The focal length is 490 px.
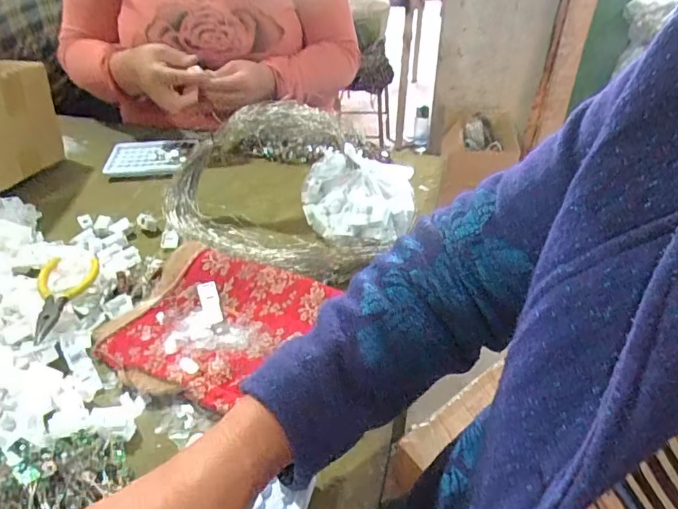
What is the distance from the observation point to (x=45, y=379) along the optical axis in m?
0.429

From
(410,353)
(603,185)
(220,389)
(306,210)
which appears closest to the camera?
(603,185)

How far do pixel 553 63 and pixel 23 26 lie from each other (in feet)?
5.358

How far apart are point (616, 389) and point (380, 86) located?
2.084 metres

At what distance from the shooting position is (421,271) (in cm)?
32.5

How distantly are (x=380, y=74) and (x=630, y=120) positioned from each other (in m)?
1.897

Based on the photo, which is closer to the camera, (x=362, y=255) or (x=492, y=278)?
(x=492, y=278)

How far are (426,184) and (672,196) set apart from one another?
1.808ft

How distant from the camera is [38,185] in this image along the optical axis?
80.4 centimetres

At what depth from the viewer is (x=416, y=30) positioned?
6.950 ft

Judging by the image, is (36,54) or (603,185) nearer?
(603,185)

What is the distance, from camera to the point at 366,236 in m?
0.576

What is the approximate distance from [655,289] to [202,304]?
1.396ft

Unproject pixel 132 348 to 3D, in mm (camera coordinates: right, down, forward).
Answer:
(-187, 86, 462)

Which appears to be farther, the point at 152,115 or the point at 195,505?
the point at 152,115

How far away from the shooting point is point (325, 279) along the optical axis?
541 mm

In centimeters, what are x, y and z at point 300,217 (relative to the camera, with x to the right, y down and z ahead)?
(-5.1, -5.0, 67.0)

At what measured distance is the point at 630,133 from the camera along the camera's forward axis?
204 millimetres

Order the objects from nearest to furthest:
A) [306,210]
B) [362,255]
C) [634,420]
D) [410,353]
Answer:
[634,420] < [410,353] < [362,255] < [306,210]

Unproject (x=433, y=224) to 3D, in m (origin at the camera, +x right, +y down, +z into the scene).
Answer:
(0.068, -0.021, 0.348)

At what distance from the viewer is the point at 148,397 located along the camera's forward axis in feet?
1.420

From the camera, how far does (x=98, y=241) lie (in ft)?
2.013

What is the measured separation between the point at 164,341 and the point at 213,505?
0.255 m
